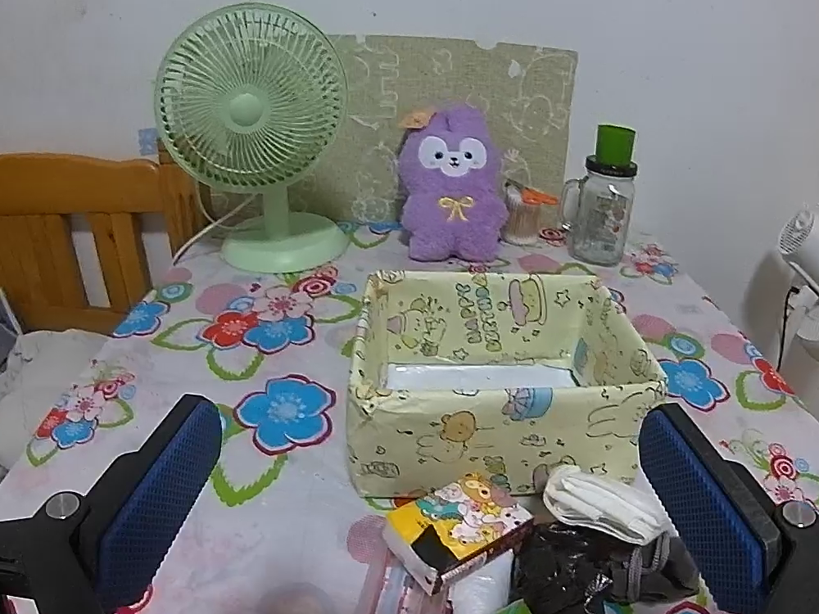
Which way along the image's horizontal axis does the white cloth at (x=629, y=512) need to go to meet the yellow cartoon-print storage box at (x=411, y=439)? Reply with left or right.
Left.
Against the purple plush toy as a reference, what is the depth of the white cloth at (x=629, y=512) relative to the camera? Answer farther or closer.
Closer.
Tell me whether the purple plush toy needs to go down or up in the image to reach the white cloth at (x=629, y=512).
Down.
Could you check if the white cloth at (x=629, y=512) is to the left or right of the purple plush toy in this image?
Right.
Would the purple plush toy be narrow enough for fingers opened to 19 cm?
Yes.
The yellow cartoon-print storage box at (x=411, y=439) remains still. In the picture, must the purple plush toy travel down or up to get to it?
Down.
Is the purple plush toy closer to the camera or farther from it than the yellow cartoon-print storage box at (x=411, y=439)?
Farther.
